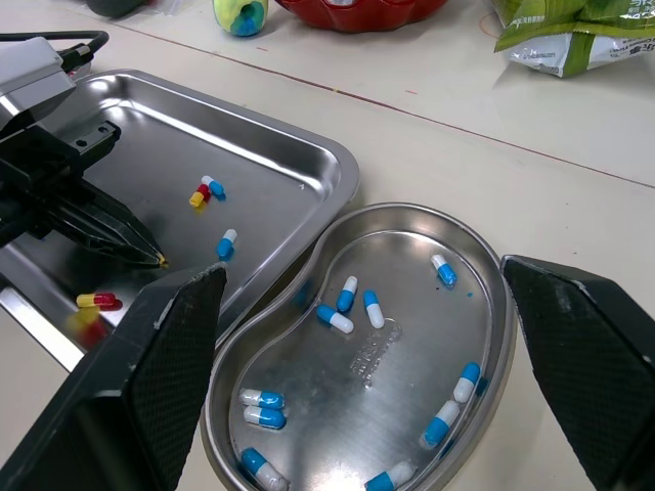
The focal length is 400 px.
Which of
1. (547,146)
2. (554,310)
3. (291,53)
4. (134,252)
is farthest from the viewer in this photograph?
(291,53)

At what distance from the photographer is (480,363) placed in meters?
0.192

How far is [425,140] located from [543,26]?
0.137m

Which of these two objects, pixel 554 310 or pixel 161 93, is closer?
pixel 554 310

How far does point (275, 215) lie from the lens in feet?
0.893

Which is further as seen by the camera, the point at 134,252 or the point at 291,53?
the point at 291,53

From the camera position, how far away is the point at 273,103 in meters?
0.359

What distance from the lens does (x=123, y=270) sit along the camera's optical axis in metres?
0.250

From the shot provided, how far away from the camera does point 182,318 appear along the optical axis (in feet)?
0.239

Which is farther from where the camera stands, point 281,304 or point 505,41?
point 505,41

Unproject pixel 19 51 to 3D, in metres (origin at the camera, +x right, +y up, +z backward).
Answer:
(-0.145, 0.091, -0.185)

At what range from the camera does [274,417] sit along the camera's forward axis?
0.181m

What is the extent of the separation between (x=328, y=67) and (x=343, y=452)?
35.0 centimetres

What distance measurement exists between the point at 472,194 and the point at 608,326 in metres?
0.214

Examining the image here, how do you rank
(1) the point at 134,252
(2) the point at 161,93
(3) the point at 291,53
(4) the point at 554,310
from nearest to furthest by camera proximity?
1. (4) the point at 554,310
2. (1) the point at 134,252
3. (2) the point at 161,93
4. (3) the point at 291,53

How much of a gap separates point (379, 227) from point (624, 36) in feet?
0.823

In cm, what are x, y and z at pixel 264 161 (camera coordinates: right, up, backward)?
(-4.9, 6.6, -30.9)

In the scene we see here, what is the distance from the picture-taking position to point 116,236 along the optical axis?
9.11 inches

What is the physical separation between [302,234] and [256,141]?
0.115 m

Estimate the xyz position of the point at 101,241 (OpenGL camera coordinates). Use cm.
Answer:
(-13.1, 0.2, -23.0)

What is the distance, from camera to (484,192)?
0.268 meters

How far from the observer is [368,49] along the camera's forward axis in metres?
0.415

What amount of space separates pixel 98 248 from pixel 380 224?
16.9 cm
